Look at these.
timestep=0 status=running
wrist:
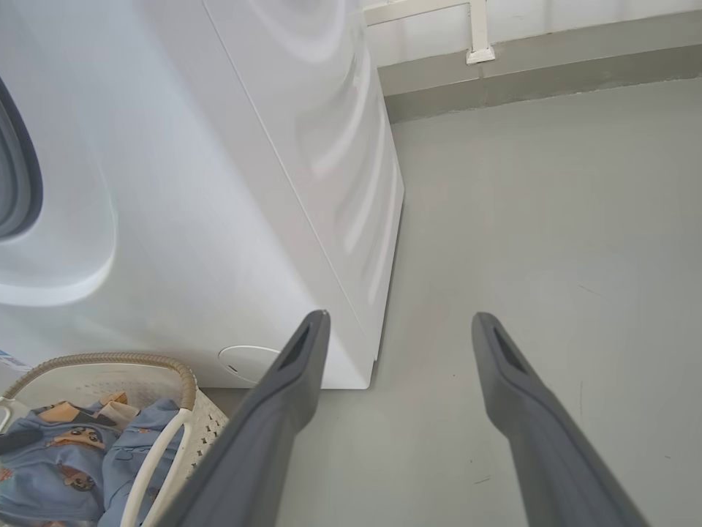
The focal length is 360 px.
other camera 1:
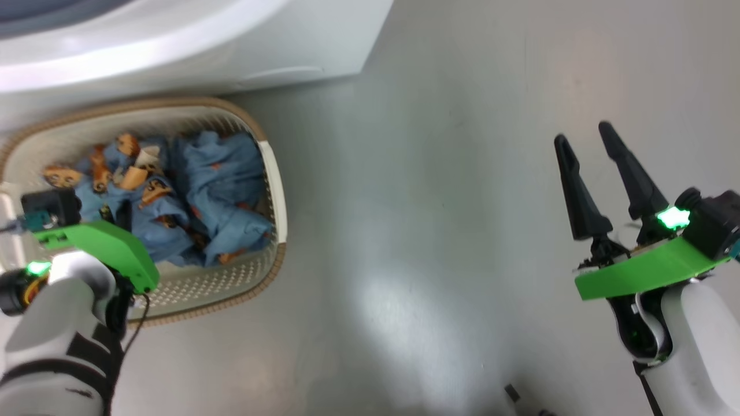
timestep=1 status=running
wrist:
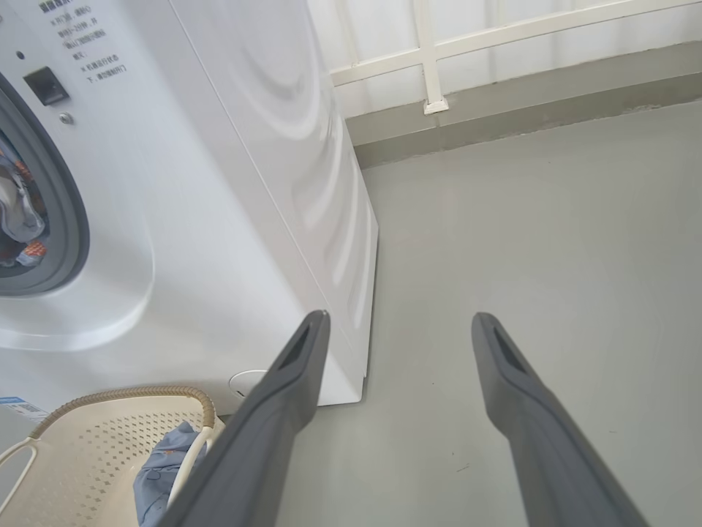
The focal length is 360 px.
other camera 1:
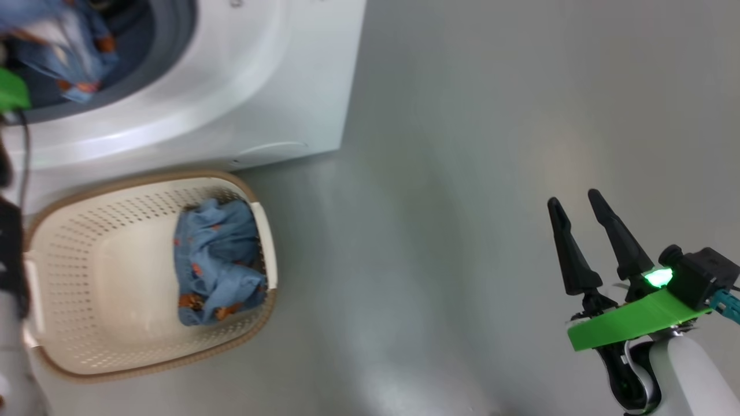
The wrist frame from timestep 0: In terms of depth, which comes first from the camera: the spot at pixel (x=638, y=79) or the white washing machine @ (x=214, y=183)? The white washing machine @ (x=214, y=183)
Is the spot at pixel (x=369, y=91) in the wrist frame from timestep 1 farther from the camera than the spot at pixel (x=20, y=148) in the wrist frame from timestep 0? Yep
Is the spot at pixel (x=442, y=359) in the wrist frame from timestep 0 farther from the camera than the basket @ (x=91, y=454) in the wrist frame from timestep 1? Nope
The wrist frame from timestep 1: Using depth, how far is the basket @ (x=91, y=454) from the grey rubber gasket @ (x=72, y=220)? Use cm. About 38 centimetres
